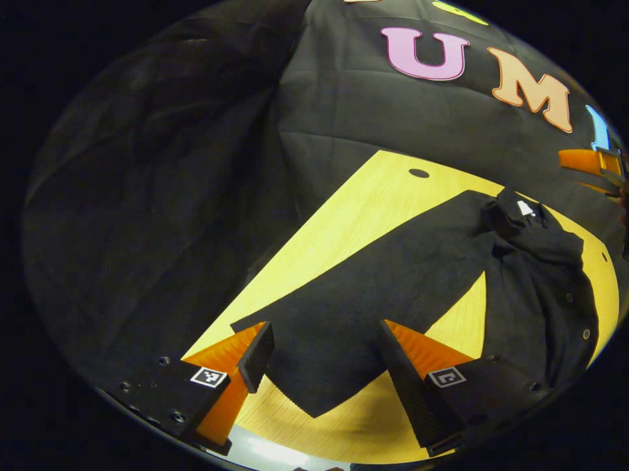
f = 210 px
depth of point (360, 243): 24.0 centimetres
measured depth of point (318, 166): 79.4 centimetres
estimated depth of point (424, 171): 42.6 centimetres
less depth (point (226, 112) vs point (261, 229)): point (226, 112)
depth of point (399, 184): 36.6 centimetres
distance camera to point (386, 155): 50.4 centimetres
